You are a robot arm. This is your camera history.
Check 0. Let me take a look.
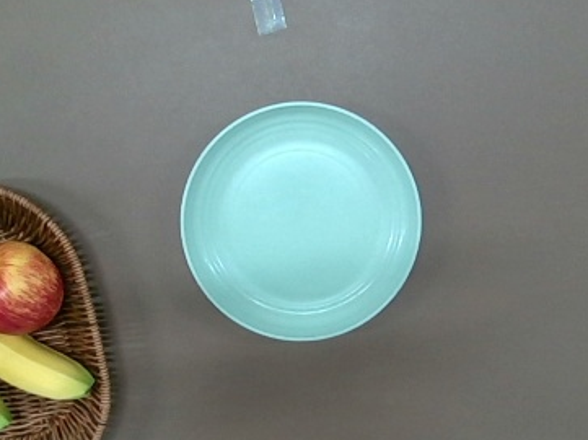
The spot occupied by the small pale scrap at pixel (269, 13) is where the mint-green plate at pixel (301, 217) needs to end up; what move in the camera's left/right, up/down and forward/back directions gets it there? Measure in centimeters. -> 2.7 centimetres to the left, 16.3 centimetres up and 2.5 centimetres back
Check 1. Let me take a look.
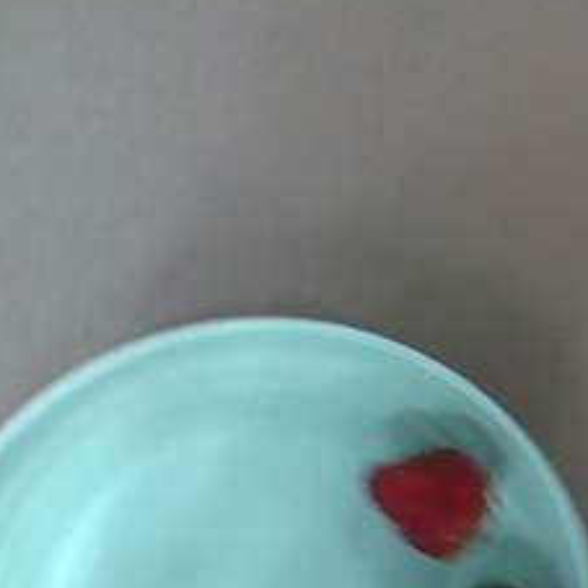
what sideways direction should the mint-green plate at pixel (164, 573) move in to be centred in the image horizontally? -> right
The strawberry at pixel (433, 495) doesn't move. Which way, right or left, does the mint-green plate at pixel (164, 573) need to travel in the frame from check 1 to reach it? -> right
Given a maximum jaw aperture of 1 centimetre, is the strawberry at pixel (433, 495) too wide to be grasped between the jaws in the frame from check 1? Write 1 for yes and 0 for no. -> 1
